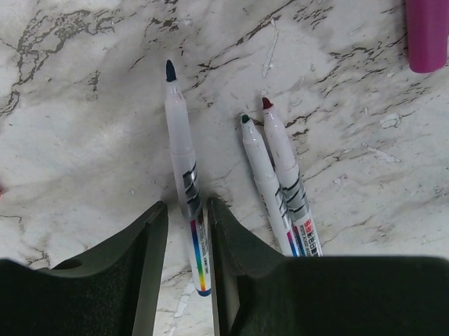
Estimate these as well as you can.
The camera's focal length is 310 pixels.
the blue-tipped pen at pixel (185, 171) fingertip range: 26 mm
